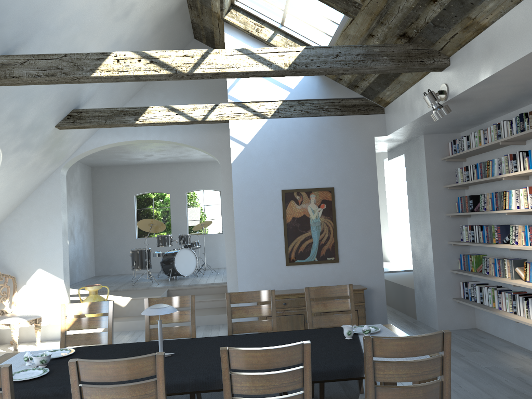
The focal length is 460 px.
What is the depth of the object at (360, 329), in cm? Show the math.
Opposite edges: (354, 330), (380, 330)
Physical span ≈ 20.4 cm
Span in pixels = 380 - 354 = 26 px
Distance from the camera = focal length × physical span / span in pixels = 460 × 20.4 / 26 = 360.9 cm
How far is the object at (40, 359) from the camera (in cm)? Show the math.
Opposite edges: (29, 357), (51, 356)
Physical span ≈ 14.7 cm
Span in pixels = √((51 - 29)² + (357 - 356)²) = 22 px
Distance from the camera = focal length × physical span / span in pixels = 460 × 14.7 / 22 = 307.4 cm
